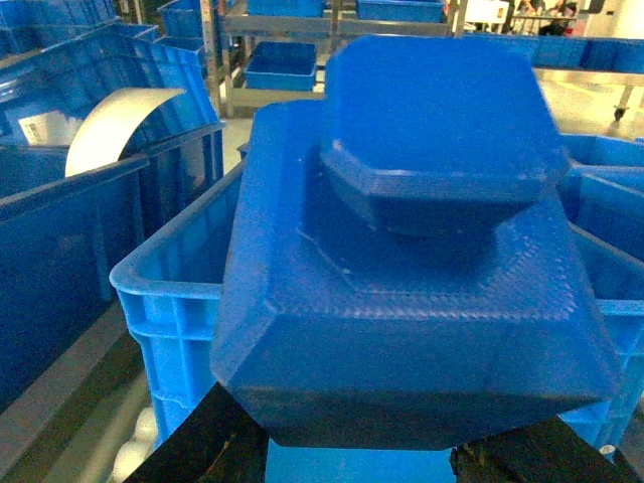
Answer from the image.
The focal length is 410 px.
How far from the camera would you say the point at (121, 268) is (mm)? Just the number.
=> 224
Give me the depth of the point at (171, 298). Report lengths in mm. Just the number.
=> 210
How far is the point at (171, 298) to the point at (304, 426) (mm)? Just the number.
=> 159
Compute the depth of the point at (137, 187) in camera coordinates. Report lengths in mm. Just the number.
=> 550
